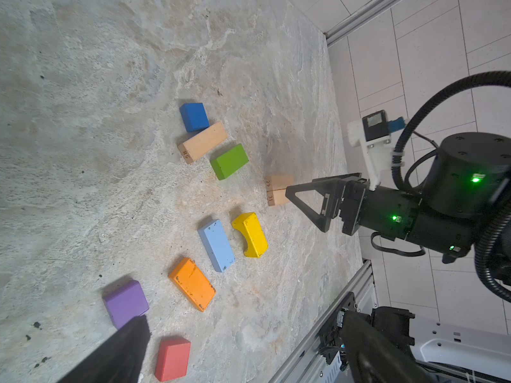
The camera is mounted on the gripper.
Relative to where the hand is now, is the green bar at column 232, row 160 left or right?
left

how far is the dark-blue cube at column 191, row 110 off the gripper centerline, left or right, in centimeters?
left by 6.7 centimeters

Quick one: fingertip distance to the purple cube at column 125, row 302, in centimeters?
15.6 centimeters

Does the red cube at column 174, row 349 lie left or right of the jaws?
left

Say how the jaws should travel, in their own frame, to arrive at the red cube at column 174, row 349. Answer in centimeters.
left by 7.4 centimeters, down by 14.3 centimeters and forward by 7.9 centimeters

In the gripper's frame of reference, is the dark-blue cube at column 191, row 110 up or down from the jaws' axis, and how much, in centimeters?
up by 6.5 centimeters

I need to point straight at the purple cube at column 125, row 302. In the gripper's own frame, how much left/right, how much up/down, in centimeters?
left by 11.0 centimeters and down by 7.7 centimeters

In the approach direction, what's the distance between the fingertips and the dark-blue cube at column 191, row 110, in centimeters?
23.6 centimeters

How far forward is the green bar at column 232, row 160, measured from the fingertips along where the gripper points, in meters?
0.250 meters

